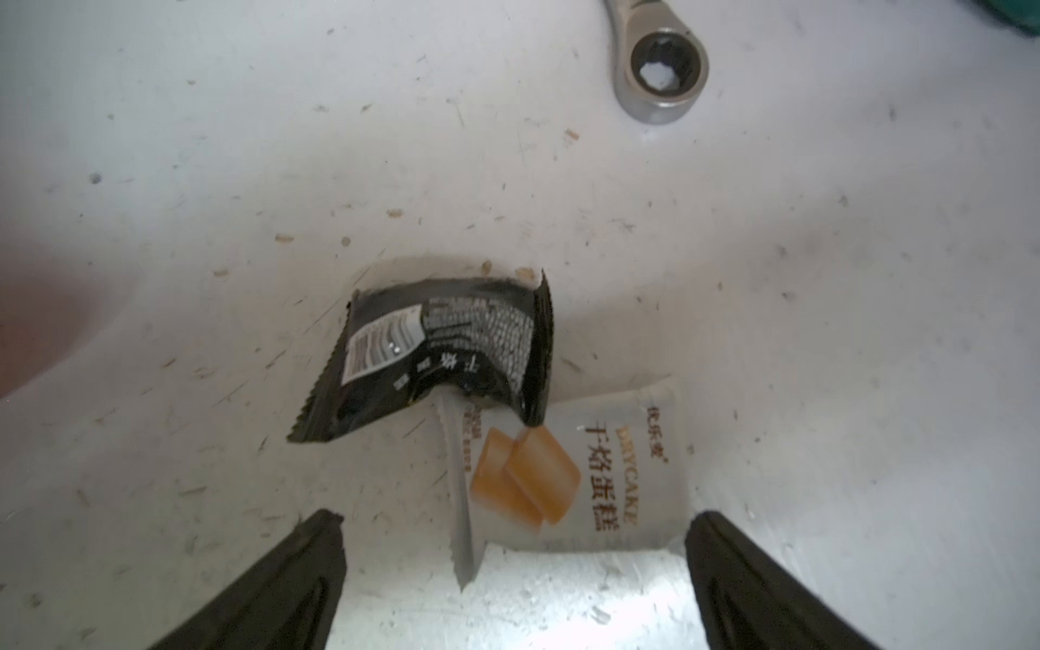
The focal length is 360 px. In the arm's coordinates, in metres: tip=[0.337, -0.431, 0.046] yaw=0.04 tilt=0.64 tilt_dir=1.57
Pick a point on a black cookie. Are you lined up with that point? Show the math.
Black cookie: at (433, 365)
Spot straight below the gripper: (517, 511)
Error right in the picture ~ -0.025 m
Error up in the picture ~ 0.040 m
Picture right, in the arm's axes = (cos(yaw), sin(yaw)) = (cos(0.04), sin(0.04)) = (0.999, 0.040)
Picture up, in the arm's axes = (-sin(yaw), cos(yaw)) = (-0.040, 0.999)
Move = error right * picture right + error up * picture up = -0.025 * (0.999, 0.040) + 0.040 * (-0.040, 0.999) = (-0.027, 0.039) m
Goal = tip + move = (0.337, -0.431) + (-0.027, 0.039) = (0.310, -0.392) m
Distance to move = sqrt((-0.027)**2 + 0.039**2) = 0.047 m
Lined up (within 0.02 m)? 0.047 >= 0.02, so no
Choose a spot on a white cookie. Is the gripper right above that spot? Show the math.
White cookie: at (579, 477)
Spot straight below the gripper: (517, 511)
Error right in the picture ~ 0.019 m
Error up in the picture ~ 0.008 m
Picture right, in the arm's axes = (cos(yaw), sin(yaw)) = (cos(0.04), sin(0.04)) = (0.999, 0.040)
Picture up, in the arm's axes = (-sin(yaw), cos(yaw)) = (-0.040, 0.999)
Move = error right * picture right + error up * picture up = 0.019 * (0.999, 0.040) + 0.008 * (-0.040, 0.999) = (0.019, 0.009) m
Goal = tip + move = (0.337, -0.431) + (0.019, 0.009) = (0.356, -0.422) m
Distance to move = sqrt(0.019**2 + 0.009**2) = 0.021 m
Lined up (within 0.02 m)? 0.021 >= 0.02, so no
